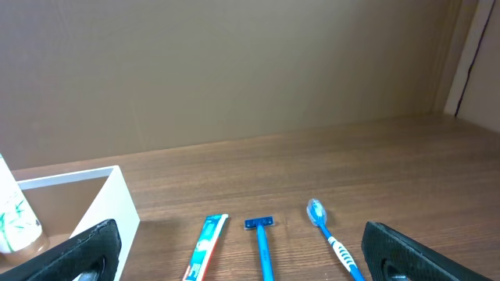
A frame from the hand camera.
Q: If the toothpaste tube located at (216,219) were exchanged with the blue toothbrush located at (316,213), would the toothpaste tube located at (216,219) have to travel rightward in the camera's view?
A: yes
Q: Splitting the picture with one vertical line so the blue toothbrush located at (316,213) and the toothpaste tube located at (216,219) land on different sides, which side gets the blue toothbrush located at (316,213): right or left?
A: right
Q: If the box located at (79,198) were pushed a little toward the right edge of the frame, would it get farther from the centre?
A: no
Q: To keep the part of the box located at (79,198) in the shot while discarding one half, left or right, which half goes?
A: right
